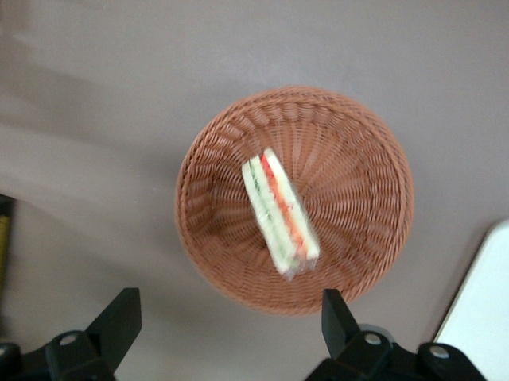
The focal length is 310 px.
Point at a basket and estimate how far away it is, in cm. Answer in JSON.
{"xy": [350, 159], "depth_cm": 40.5}
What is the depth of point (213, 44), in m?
0.388
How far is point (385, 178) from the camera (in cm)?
38.6
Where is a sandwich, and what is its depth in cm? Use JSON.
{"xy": [281, 213], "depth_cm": 33.8}
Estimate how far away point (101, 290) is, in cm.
47.5
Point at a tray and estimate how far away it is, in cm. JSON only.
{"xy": [484, 317], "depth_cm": 46.1}
